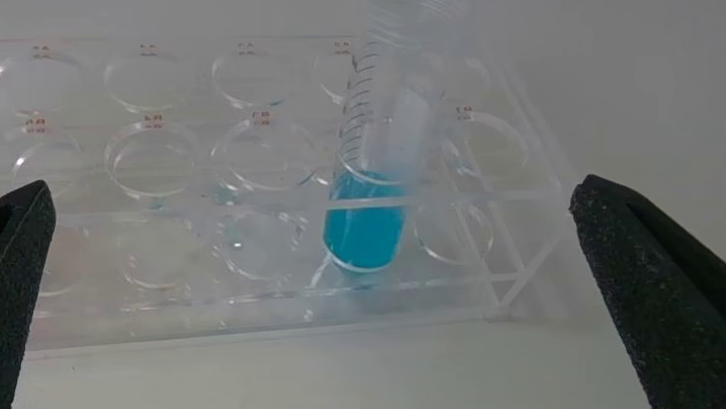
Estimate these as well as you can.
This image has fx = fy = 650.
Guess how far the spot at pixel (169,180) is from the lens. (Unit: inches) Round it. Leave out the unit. 11
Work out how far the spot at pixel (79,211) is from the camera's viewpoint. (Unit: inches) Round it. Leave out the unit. 10
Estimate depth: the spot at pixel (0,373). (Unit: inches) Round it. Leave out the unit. 3
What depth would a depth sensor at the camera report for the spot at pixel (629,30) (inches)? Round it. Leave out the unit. 17
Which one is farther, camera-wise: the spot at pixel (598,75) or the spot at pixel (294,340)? spot at pixel (598,75)
